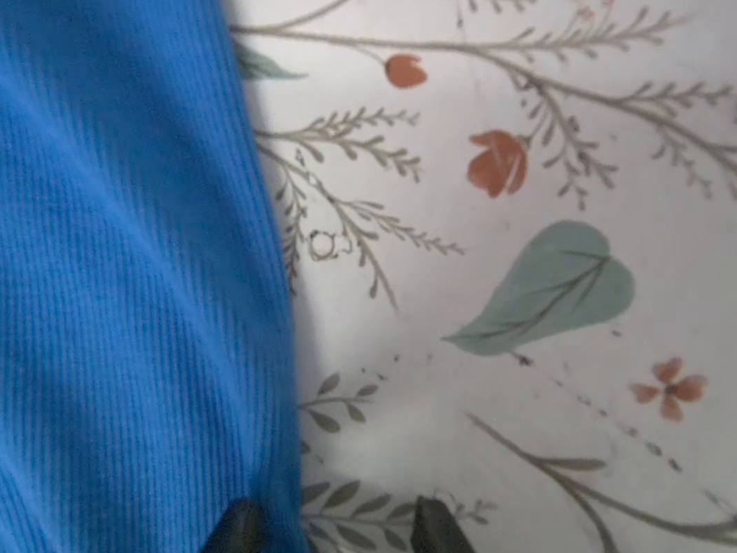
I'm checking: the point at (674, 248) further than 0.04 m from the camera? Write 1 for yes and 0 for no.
1

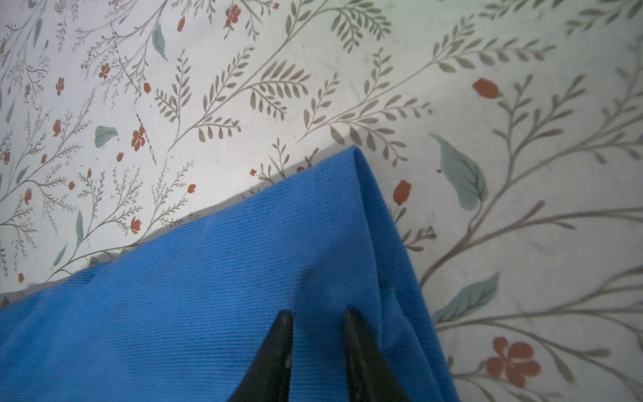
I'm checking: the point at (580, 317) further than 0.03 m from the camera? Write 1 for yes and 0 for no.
1

